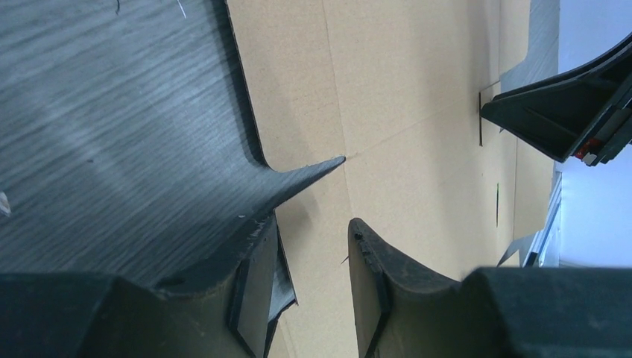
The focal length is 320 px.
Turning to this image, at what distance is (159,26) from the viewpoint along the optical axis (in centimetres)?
10.6

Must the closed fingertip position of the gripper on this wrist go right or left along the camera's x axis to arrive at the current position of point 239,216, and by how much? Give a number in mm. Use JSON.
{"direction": "left", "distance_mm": 30}

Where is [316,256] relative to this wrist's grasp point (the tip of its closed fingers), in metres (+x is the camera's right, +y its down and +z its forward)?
(0.003, 0.023, 0.026)

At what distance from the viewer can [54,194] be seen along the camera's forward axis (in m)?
0.09

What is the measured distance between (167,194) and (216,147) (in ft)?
0.08

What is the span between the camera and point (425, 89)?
0.23m

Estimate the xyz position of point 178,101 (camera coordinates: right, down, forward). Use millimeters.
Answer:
(-49, -28, 114)

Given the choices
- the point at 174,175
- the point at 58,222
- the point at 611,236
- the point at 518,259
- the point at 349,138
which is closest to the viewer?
the point at 58,222

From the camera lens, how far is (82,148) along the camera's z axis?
9.6 centimetres

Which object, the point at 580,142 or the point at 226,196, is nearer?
the point at 226,196

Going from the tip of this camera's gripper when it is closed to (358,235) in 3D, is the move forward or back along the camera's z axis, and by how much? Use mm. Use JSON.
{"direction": "back", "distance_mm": 38}

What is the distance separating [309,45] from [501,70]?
272 millimetres

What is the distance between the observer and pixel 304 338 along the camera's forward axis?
17.7cm

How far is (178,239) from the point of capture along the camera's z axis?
121 millimetres

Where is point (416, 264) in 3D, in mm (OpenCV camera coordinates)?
(27, 23, 87)

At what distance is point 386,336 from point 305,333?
0.403ft

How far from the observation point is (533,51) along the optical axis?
404mm

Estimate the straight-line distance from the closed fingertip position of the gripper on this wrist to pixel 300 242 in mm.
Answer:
22

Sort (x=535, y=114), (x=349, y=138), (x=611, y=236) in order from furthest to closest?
(x=611, y=236)
(x=535, y=114)
(x=349, y=138)

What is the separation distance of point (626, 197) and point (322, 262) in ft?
2.42

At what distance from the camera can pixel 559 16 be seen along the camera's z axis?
0.48 metres

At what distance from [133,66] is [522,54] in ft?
1.39

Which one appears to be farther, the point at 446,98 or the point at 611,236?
the point at 611,236

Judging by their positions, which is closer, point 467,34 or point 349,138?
point 349,138

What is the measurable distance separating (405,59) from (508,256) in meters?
0.38

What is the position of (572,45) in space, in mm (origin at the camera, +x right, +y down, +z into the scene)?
(406, -216, 505)

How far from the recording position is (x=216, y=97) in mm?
124
